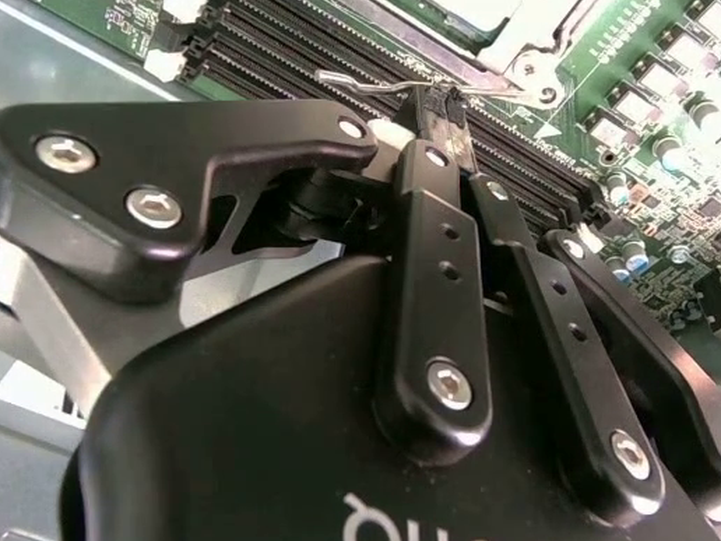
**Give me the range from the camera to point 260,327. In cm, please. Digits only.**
7

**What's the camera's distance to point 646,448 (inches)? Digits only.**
3

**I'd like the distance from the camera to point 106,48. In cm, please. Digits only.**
18

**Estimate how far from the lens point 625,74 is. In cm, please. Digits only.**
16

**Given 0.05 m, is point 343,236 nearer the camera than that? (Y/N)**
N.

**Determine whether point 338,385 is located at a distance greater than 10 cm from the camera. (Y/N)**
N.

